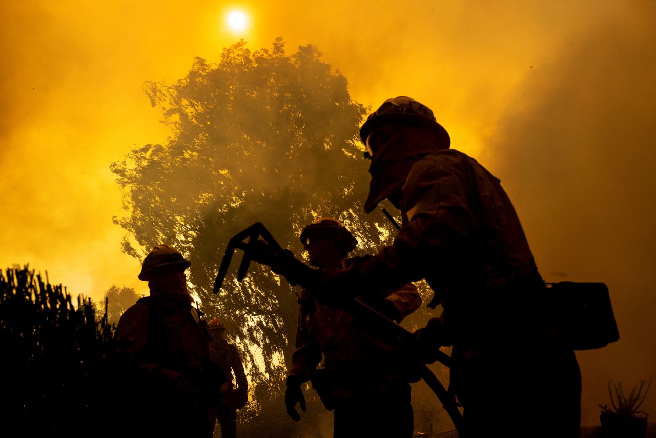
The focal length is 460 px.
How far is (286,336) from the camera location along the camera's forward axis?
1539cm

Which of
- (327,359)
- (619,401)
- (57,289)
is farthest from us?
(619,401)

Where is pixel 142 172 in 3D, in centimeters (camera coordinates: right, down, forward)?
(-691, -173, 1700)

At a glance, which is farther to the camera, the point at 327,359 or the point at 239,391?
the point at 239,391

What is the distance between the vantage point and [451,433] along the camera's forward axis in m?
6.81

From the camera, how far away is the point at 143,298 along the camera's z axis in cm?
422

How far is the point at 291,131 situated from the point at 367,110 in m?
3.20

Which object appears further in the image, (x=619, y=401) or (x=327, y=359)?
(x=619, y=401)

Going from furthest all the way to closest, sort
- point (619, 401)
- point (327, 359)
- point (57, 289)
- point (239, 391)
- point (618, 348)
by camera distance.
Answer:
point (618, 348)
point (239, 391)
point (619, 401)
point (327, 359)
point (57, 289)

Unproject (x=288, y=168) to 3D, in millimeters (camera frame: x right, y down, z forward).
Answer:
(-1435, -1805, 16500)

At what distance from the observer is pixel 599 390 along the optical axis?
1546 cm

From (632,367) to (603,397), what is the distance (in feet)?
4.48

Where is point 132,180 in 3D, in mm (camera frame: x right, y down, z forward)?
(-7244, -1418, 16969)

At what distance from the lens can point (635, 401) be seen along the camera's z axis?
6.05 meters

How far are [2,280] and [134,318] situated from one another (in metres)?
1.41

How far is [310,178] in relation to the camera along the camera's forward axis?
16.4 m

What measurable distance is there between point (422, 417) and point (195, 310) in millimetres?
11601

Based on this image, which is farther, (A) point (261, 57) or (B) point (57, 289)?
(A) point (261, 57)

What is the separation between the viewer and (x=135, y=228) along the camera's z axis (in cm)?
1627

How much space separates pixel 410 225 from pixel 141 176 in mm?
16796

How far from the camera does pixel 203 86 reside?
17.8 metres

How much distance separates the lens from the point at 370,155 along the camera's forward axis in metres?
2.98

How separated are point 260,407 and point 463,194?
51.7 ft
